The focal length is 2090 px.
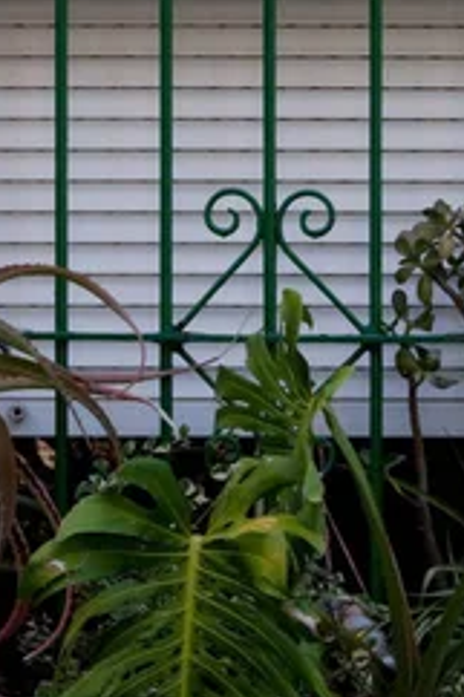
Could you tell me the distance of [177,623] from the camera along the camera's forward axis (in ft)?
8.30

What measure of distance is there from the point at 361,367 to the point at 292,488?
448mm

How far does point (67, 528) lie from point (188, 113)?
740 millimetres

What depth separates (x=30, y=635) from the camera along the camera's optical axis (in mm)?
2824

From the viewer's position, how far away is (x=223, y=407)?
2629mm

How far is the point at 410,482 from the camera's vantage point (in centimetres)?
296

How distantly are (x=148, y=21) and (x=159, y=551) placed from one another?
830mm

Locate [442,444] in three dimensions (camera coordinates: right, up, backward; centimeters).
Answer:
(30, -14, -297)

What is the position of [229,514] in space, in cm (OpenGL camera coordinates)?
(0, -20, -254)

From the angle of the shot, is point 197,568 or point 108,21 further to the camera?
point 108,21

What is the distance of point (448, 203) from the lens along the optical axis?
2937mm

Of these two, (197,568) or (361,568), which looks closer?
(197,568)

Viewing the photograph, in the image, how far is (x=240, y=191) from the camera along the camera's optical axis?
293cm

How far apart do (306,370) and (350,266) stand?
40 centimetres

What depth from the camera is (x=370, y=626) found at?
2714 mm

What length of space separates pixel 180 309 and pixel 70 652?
1.79 feet

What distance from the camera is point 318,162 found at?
2.97 metres

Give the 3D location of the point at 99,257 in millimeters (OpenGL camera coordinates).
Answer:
(-188, 129, -2977)

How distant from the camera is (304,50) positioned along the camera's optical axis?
2972mm

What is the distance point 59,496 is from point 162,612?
14.7 inches
